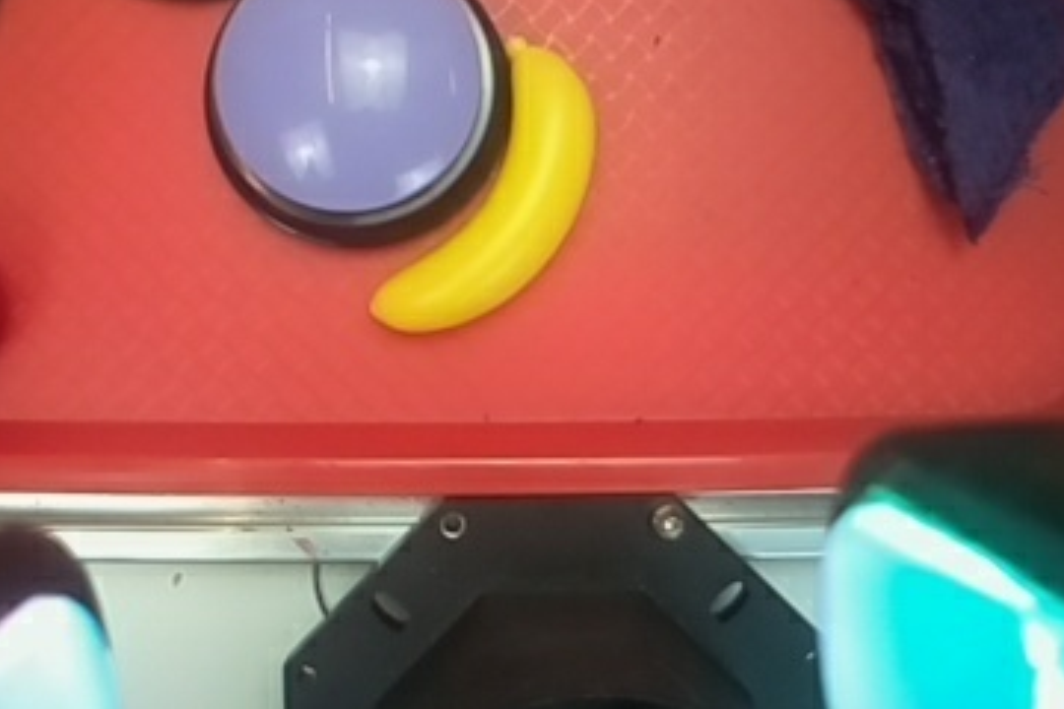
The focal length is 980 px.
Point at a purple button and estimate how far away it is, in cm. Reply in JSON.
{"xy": [359, 81], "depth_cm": 25.6}
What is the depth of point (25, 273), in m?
0.286
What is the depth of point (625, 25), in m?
0.292
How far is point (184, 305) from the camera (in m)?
0.286
